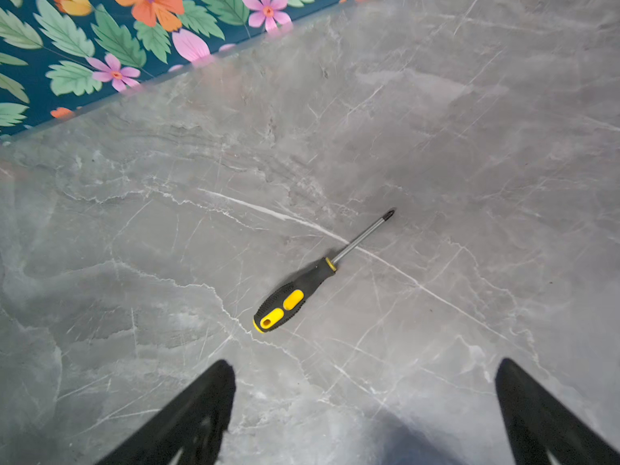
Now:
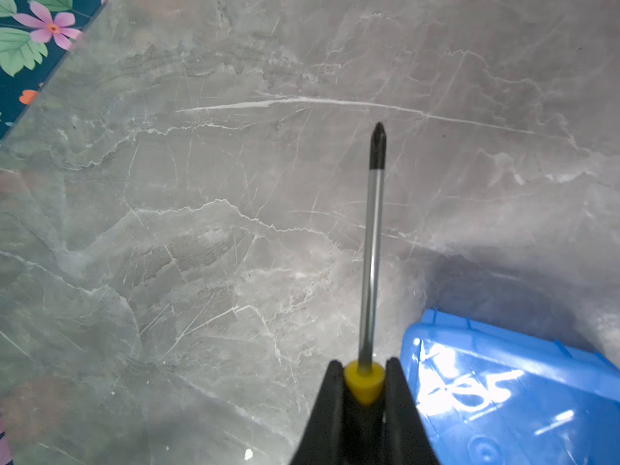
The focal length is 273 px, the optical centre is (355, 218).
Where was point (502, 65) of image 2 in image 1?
[488, 270]
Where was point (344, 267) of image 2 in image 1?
[307, 404]
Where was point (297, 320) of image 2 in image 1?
[241, 445]
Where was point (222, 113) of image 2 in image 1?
[239, 208]
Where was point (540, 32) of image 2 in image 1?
[522, 256]
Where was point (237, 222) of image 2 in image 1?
[217, 314]
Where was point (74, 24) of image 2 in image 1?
[137, 77]
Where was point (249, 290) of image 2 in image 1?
hidden
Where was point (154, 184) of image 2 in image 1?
[148, 243]
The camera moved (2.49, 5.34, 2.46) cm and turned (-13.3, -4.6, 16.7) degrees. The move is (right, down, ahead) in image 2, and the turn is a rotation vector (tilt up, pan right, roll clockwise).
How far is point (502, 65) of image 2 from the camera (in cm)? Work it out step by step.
In image 1: (488, 270)
Lens distortion: small, but non-square pixels can throw off triangulation
Depth: about 18.9 cm
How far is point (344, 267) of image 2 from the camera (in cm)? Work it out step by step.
In image 1: (307, 404)
Lens distortion: small, but non-square pixels can throw off triangulation
Depth: about 23.3 cm
